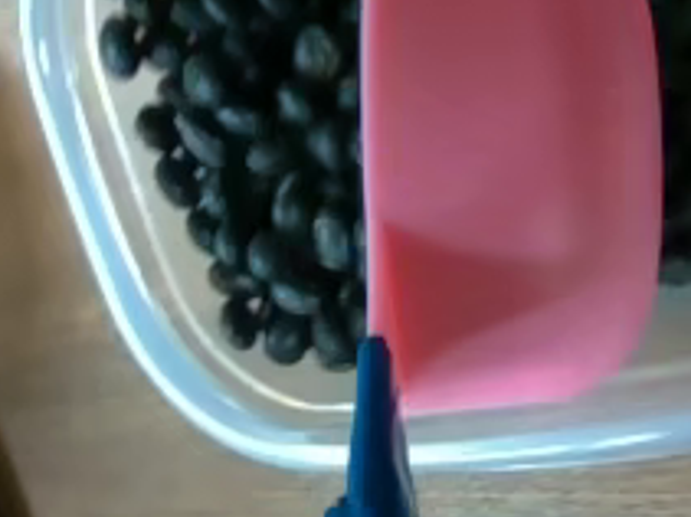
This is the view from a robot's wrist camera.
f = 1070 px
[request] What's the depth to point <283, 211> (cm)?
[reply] 18.1 cm
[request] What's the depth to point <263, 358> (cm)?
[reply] 19.4 cm
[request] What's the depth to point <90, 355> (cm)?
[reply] 32.2 cm
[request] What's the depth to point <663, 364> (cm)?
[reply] 15.1 cm
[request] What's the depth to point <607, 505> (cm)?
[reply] 23.6 cm
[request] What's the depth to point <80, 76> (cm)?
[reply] 19.1 cm
